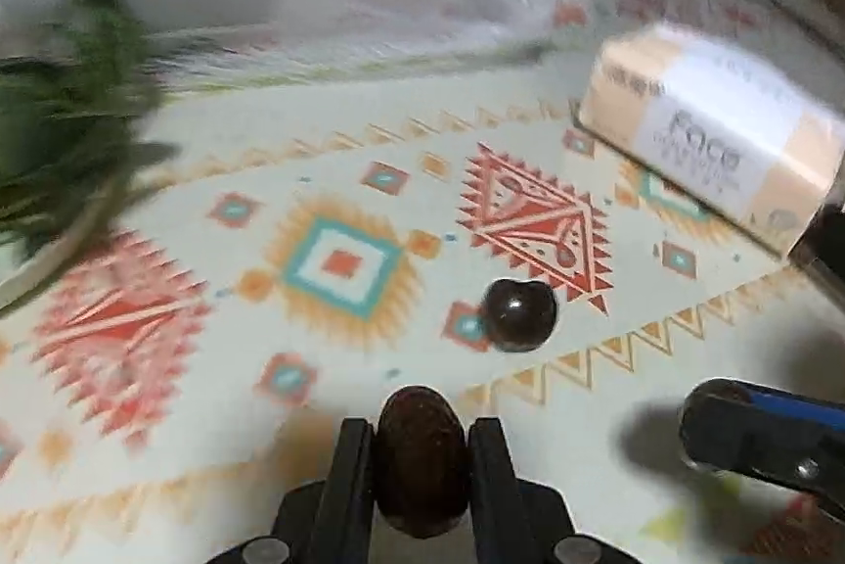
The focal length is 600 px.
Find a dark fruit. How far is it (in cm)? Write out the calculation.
Location: (515, 307)
Edge pixels: (480, 313), (557, 318)
Apparent span = √((557 - 480)² + (318 - 313)²) = 77 px
Real span ≈ 2.8 cm
Depth = focal length × real span / apparent span = 600 × 2.8 / 77 = 21.8 cm
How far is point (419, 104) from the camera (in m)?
0.32
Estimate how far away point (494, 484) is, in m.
0.10
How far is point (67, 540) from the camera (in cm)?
15.2
